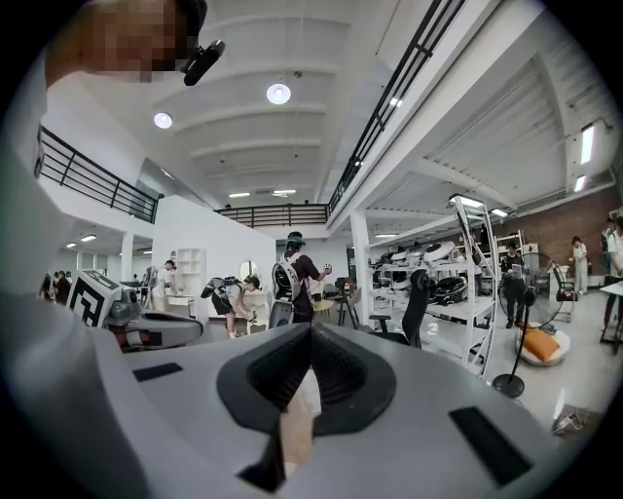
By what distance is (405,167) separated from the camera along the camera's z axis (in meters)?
1.480

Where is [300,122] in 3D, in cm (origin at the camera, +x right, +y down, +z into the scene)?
(-42.9, -444.8, 413.1)

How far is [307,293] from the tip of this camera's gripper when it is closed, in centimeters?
162.0

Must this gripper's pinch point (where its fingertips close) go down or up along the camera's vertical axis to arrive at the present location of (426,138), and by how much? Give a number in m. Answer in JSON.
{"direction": "up", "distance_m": 1.133}

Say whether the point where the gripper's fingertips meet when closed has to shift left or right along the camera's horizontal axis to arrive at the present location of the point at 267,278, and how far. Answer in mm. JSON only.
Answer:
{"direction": "left", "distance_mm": 1088}

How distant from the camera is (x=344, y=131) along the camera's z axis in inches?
133.31

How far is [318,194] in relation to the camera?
696.0cm

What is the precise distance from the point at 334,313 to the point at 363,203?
107.59 inches

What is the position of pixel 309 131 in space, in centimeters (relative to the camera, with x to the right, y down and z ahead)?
(-13.3, -438.3, 451.4)

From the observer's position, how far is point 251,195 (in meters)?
7.705

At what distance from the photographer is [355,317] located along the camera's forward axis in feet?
9.683

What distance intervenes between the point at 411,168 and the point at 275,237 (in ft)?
14.312

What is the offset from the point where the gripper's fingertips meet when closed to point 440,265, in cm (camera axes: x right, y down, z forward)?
(123.2, 8.8, 104.1)

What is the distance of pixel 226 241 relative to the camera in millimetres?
3408

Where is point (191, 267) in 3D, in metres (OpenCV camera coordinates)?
(-3.032, 0.415, 3.057)

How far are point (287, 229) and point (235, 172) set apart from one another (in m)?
4.268

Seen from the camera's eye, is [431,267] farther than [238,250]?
No

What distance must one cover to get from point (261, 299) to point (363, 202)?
2863 millimetres

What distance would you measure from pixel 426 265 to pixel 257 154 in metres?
6.762

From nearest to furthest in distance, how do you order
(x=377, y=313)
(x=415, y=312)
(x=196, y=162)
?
(x=415, y=312)
(x=377, y=313)
(x=196, y=162)

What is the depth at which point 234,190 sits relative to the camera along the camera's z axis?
24.286 feet

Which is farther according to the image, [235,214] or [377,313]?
[235,214]

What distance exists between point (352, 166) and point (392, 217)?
67.09 inches

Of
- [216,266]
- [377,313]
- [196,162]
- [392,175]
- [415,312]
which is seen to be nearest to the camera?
[415,312]

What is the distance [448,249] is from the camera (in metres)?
1.215

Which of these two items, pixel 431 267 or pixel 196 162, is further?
pixel 196 162

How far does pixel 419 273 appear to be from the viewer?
43.01 inches
